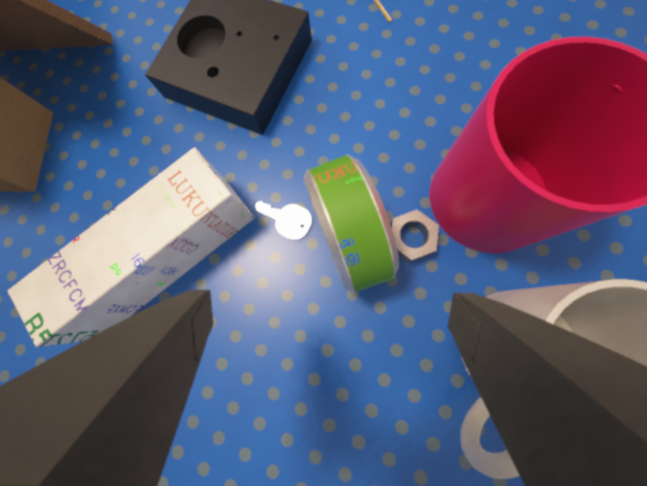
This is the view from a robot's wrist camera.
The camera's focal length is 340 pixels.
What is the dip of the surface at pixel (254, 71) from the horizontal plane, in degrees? 0
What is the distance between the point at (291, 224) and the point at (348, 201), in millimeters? 93
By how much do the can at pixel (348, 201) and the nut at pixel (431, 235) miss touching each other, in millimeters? 7
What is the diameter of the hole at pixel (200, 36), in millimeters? 42
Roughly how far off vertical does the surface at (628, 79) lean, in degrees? 0
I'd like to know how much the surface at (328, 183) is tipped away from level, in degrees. 24
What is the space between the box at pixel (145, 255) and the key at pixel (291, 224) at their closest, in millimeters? 5
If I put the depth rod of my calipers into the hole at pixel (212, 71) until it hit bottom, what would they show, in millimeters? 10
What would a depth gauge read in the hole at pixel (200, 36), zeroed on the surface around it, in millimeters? 14
